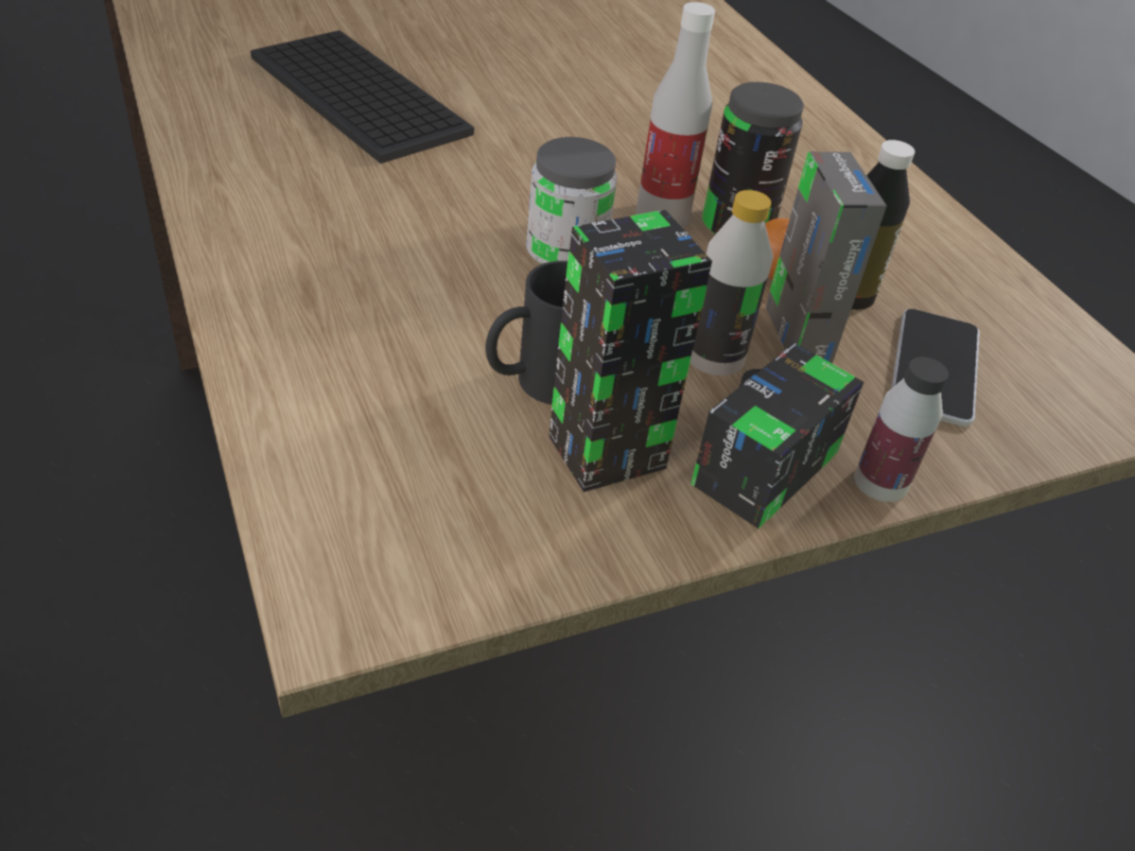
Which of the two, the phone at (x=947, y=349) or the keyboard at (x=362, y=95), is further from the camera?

The farther one is the keyboard.

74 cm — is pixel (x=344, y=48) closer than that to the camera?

Nope.

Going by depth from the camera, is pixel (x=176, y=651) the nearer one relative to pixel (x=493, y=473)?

Nope.

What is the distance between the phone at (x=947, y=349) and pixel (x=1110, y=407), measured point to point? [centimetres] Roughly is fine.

Estimated: 16 cm.

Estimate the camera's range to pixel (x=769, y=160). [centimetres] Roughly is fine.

Around 107 cm.

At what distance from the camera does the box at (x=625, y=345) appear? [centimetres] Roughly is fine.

It's about 76 cm away.

